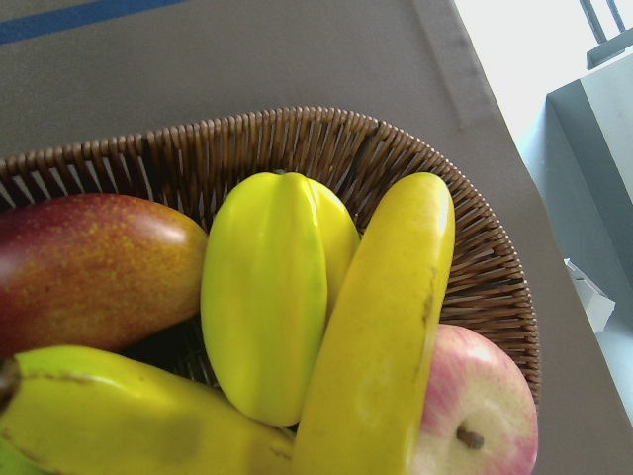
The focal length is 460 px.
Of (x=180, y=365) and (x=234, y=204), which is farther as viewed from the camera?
(x=180, y=365)

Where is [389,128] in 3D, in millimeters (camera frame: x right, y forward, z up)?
(34, 213, 50)

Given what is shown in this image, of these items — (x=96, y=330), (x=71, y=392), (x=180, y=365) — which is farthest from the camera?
(x=180, y=365)

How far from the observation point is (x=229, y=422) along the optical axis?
5.89 inches

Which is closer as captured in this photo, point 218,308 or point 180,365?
point 218,308

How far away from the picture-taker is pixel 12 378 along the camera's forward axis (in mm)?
127

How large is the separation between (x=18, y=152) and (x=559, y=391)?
33.3cm

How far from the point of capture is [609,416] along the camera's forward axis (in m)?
0.306

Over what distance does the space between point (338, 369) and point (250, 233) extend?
0.053 meters

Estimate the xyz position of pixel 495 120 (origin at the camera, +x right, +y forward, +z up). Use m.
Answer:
(0.116, 0.297, 0.075)

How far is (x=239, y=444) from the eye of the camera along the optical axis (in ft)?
0.481

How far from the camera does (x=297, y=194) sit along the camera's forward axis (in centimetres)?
16.1

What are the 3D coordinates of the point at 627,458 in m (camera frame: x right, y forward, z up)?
(0.211, 0.307, -0.151)

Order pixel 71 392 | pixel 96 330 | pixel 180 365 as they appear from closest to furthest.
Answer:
pixel 71 392
pixel 96 330
pixel 180 365

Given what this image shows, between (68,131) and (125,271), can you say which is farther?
(68,131)

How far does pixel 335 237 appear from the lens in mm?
173

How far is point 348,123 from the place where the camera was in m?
0.208

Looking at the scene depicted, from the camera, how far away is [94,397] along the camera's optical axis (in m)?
0.132

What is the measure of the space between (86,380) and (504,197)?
257 millimetres

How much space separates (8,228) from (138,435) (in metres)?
0.080

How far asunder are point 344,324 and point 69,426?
84mm

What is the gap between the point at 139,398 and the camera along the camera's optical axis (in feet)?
0.456

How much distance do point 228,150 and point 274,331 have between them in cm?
8.5
